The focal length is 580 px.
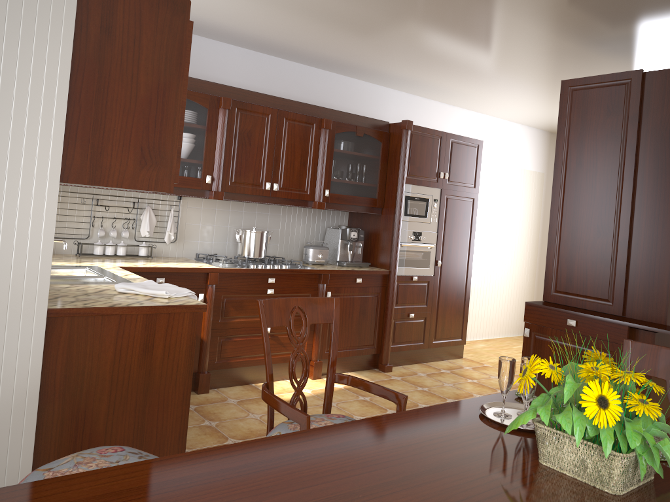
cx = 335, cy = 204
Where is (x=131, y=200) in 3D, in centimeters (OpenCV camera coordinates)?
(-141, -3, 400)

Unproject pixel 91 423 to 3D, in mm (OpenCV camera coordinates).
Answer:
(-897, 807, 2134)

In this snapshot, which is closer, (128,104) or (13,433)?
(13,433)

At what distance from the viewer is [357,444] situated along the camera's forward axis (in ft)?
3.97

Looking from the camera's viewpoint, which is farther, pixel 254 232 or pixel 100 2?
pixel 254 232

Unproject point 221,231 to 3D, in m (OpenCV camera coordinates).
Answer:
(-0.87, 0.20, 4.43)

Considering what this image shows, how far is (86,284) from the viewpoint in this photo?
8.54 ft

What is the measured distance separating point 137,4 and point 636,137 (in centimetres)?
270

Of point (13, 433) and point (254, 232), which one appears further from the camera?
point (254, 232)

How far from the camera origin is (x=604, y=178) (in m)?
3.39

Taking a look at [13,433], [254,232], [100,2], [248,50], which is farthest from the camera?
[248,50]

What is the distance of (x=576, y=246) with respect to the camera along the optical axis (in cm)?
349

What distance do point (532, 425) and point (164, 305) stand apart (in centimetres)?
145

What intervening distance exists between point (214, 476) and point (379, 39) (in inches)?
133

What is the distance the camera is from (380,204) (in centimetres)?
478

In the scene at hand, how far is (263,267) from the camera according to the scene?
4008 millimetres

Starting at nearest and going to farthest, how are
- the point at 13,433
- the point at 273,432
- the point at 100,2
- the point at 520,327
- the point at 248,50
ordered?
1. the point at 273,432
2. the point at 13,433
3. the point at 100,2
4. the point at 248,50
5. the point at 520,327

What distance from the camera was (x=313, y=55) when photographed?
4.52 m

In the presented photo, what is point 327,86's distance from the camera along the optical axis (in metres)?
4.97

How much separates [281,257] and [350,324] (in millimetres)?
750

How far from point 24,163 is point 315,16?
7.25 ft

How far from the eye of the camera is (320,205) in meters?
4.36

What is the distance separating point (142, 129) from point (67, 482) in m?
1.50
